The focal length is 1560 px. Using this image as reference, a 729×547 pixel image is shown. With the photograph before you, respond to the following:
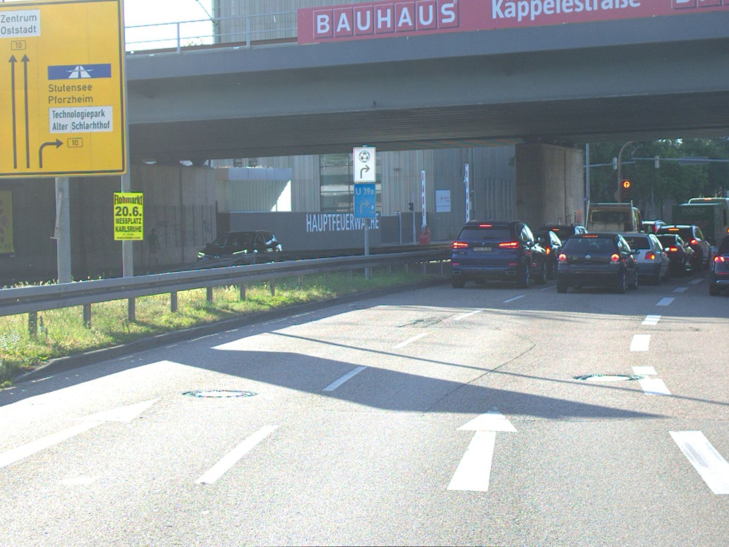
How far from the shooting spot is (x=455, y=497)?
9354mm

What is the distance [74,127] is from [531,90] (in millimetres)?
19745

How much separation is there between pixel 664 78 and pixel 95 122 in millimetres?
20001

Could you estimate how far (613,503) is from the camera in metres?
9.28

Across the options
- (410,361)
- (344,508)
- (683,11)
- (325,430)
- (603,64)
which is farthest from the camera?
(603,64)

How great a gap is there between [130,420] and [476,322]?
548 inches

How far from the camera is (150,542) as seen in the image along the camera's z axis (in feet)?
25.9

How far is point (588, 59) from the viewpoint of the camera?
141 feet

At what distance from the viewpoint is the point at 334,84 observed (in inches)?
1836

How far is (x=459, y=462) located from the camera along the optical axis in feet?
35.4

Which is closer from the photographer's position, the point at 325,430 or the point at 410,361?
the point at 325,430

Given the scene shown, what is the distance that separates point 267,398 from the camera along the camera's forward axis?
14748mm

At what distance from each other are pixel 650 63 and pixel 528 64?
355cm

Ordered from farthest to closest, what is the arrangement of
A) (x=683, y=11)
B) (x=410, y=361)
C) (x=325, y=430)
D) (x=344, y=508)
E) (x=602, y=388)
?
1. (x=683, y=11)
2. (x=410, y=361)
3. (x=602, y=388)
4. (x=325, y=430)
5. (x=344, y=508)

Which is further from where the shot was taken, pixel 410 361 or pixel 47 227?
pixel 47 227

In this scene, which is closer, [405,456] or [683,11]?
[405,456]

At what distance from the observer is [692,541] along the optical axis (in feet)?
26.5

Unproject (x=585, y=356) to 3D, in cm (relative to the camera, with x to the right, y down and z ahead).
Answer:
(285, 107, 2009)

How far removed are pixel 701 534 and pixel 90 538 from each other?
3205mm

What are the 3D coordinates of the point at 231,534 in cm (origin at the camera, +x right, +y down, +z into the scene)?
(-69, 135, 815)

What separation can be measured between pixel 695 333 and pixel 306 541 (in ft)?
55.2

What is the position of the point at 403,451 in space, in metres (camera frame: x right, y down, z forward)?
(0.29, 1.27, 11.26)

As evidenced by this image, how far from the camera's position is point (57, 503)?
9.04 m
